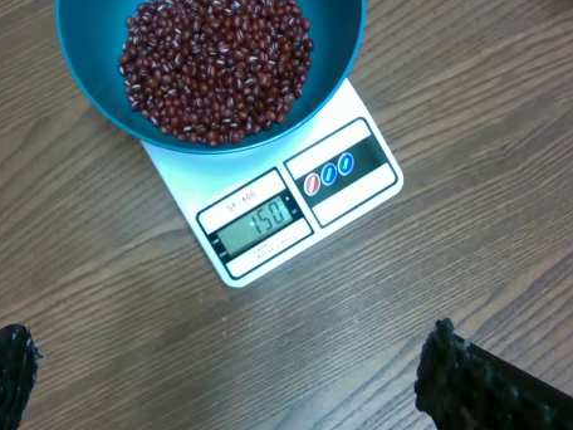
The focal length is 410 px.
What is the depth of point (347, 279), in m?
0.306
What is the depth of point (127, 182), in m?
0.313
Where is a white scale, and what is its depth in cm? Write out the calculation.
Location: (270, 196)
Edges: (187, 219), (369, 114)
Apparent span = √((369 - 187)² + (219 - 114)²) = 210 px
Actual span ≈ 15.1 cm
Depth = focal length · actual span / apparent span = 410 · 15.1 / 210 = 29.5 cm
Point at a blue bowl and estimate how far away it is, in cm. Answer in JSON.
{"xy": [97, 0], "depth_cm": 24.7}
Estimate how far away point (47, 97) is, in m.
0.320
